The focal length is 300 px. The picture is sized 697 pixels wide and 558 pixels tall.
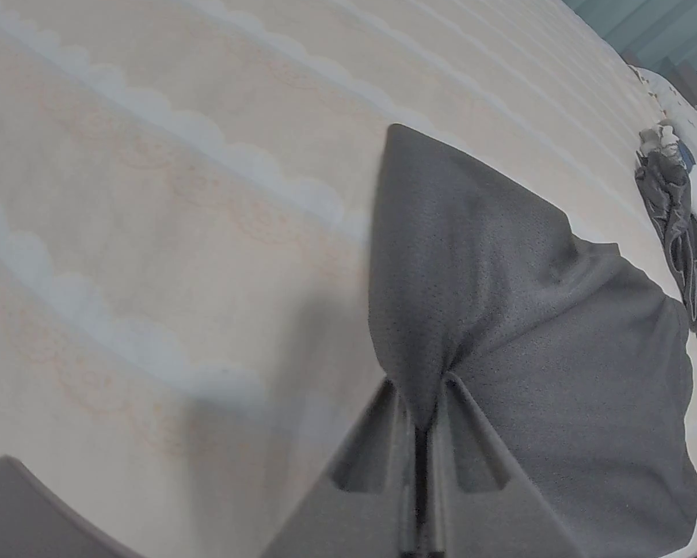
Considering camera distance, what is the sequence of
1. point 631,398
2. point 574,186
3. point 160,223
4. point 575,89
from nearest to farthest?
point 160,223
point 631,398
point 574,186
point 575,89

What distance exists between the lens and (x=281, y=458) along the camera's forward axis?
95mm

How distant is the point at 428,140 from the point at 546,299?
10.7 centimetres

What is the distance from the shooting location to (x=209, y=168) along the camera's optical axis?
111 millimetres

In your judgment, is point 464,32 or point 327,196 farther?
point 464,32

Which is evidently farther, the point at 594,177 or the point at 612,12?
the point at 612,12

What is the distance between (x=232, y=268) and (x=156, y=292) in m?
0.027

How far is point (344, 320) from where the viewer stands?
0.372 ft

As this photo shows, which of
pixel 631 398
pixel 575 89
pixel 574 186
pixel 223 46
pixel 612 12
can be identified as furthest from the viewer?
pixel 612 12

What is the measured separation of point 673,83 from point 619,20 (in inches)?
17.08

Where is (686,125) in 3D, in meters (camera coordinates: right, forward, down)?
(1.002, 0.444, -0.424)

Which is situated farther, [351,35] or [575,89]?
[575,89]

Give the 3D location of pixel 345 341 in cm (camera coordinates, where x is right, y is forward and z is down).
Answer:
(-0.2, 11.1, 2.3)

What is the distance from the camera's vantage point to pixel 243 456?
0.092 meters

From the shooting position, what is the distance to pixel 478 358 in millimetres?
119

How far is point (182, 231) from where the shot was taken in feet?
0.338

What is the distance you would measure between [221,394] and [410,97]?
0.174m

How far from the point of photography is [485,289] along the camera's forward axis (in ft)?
0.400

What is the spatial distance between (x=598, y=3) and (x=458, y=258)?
1618 mm

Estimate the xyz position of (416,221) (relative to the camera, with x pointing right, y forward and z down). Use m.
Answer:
(0.028, 0.119, -0.023)

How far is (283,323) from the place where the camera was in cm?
10.7

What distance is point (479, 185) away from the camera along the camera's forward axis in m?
0.139

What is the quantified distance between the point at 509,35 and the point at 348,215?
13.22 inches
